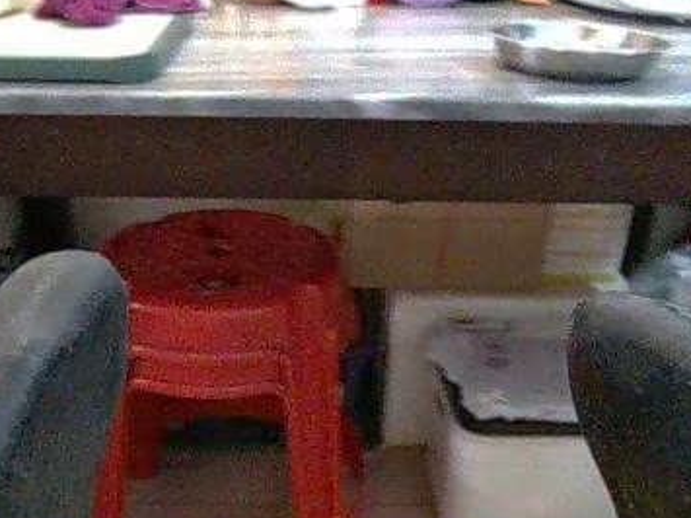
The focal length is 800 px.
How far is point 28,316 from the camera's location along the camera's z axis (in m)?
0.079

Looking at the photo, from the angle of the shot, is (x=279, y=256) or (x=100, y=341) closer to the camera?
(x=100, y=341)

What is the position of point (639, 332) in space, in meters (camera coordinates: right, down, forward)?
(0.032, 0.008, 0.089)

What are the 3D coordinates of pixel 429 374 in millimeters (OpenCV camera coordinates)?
(128, 180, 1241)

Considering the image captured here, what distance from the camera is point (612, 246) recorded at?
4.181 feet

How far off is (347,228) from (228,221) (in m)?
0.224

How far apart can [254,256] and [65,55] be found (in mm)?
367

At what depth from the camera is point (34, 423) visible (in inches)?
2.66

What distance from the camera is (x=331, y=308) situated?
0.880m

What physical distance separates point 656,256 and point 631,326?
1.326m

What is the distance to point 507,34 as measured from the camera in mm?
741

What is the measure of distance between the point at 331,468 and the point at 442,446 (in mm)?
260

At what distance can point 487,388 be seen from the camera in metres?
1.061

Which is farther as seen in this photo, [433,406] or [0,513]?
[433,406]

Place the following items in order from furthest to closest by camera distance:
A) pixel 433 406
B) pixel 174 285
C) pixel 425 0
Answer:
1. pixel 433 406
2. pixel 425 0
3. pixel 174 285

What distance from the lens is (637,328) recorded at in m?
0.090

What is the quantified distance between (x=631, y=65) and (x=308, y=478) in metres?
0.554

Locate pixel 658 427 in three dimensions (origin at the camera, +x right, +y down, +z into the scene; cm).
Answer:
(3.2, 1.7, 8.2)

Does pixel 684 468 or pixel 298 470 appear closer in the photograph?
pixel 684 468

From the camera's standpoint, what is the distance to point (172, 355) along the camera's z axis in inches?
32.78

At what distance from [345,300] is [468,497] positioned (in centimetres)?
37.1

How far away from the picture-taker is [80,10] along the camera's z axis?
706mm

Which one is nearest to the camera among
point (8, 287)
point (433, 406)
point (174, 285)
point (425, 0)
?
point (8, 287)
